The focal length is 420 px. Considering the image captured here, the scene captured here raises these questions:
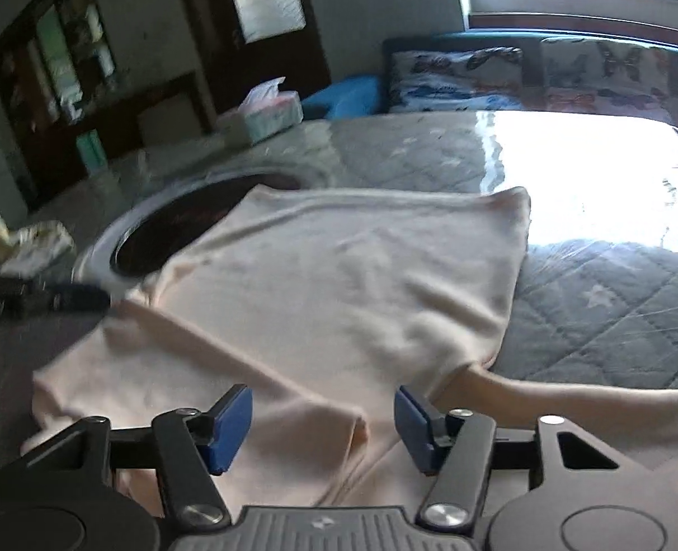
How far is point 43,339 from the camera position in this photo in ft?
1.012

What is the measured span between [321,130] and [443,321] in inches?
19.77

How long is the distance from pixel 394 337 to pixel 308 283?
8.5cm

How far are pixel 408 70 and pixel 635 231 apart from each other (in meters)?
1.710

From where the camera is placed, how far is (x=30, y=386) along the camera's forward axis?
0.835 ft

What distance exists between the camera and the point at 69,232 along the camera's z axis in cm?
54.7

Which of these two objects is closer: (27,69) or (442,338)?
(442,338)

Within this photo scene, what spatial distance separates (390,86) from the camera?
1766 millimetres

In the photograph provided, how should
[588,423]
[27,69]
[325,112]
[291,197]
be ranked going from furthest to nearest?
[27,69] → [325,112] → [291,197] → [588,423]

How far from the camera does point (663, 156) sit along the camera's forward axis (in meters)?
0.368

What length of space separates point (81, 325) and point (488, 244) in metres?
0.336

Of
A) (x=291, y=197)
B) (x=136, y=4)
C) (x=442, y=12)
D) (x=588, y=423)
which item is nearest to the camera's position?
(x=588, y=423)

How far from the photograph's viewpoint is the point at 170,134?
2697 millimetres

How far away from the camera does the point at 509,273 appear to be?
237mm

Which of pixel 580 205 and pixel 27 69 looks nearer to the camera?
pixel 580 205

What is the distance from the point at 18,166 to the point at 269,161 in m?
4.647

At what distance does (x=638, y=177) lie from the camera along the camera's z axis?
33.5 cm

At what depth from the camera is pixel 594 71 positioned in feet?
4.438

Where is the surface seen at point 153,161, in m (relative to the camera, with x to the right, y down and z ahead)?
(-0.372, -0.235, 0.761)

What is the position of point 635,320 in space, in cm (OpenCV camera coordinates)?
(17.3, 2.4, 19.6)

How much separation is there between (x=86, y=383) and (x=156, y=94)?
2.694m

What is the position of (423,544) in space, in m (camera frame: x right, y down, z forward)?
(0.012, 0.036, 0.047)
